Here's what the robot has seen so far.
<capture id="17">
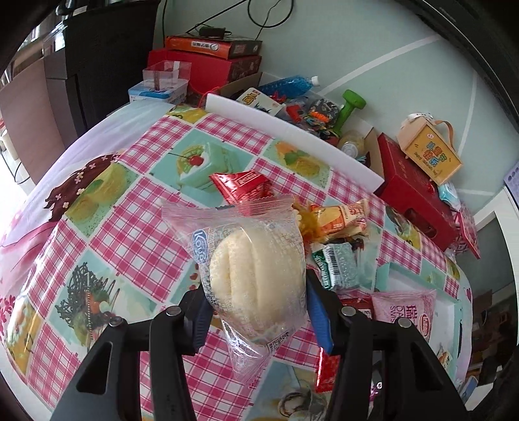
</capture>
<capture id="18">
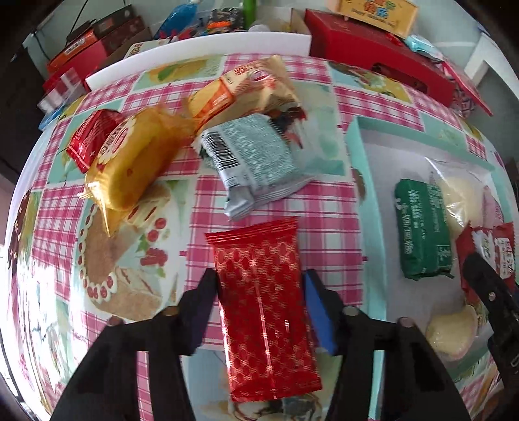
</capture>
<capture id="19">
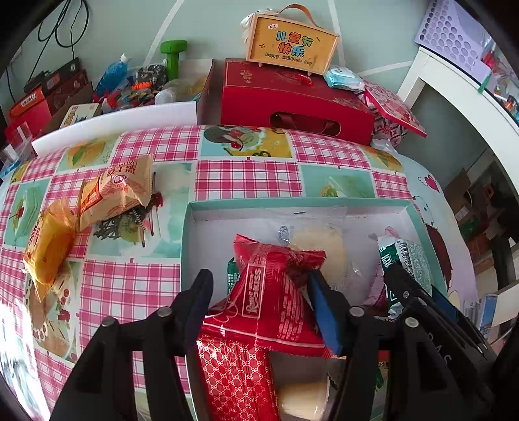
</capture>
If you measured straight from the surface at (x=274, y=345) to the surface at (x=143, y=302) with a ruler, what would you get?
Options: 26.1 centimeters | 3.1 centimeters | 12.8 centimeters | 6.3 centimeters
12.8 centimeters
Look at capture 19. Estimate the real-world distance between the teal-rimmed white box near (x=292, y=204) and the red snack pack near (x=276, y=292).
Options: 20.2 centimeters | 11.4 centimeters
11.4 centimeters
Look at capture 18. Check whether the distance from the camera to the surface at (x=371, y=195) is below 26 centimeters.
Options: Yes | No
Yes
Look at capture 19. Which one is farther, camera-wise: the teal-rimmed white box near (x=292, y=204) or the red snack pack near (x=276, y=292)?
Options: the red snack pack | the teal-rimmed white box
the teal-rimmed white box
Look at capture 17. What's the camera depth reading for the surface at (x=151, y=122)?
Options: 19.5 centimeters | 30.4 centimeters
30.4 centimeters
